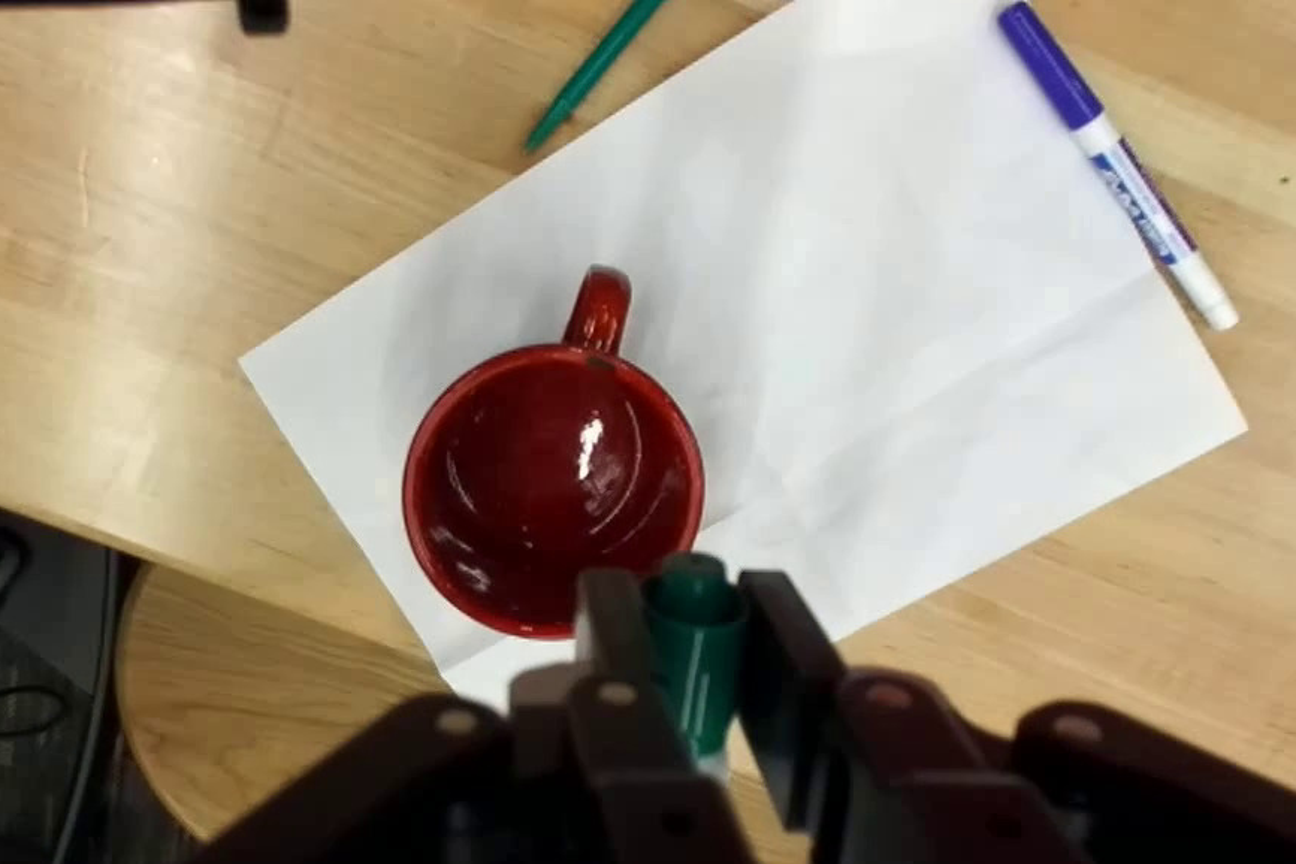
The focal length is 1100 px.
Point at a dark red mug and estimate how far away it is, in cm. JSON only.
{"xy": [556, 471], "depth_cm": 38.9}
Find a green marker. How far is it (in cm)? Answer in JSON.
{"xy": [697, 664], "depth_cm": 15.6}
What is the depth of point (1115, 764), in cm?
11.4
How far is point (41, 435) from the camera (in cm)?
40.9
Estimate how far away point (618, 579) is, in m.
0.163
